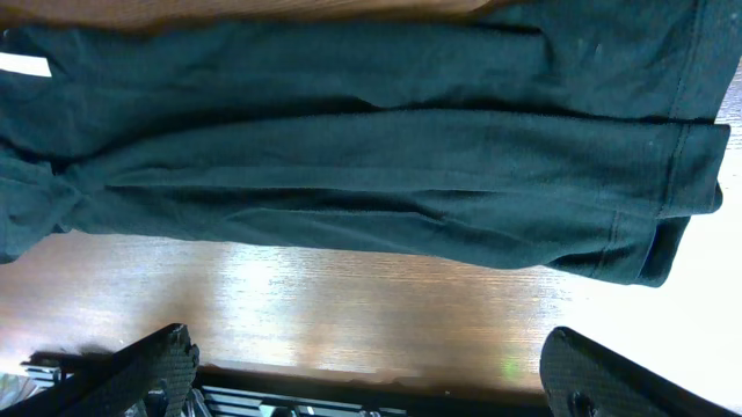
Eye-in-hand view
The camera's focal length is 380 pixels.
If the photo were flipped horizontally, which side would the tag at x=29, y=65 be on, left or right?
Right.
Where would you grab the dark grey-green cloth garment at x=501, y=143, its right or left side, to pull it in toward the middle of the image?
Left.
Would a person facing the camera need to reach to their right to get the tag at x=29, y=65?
Yes.
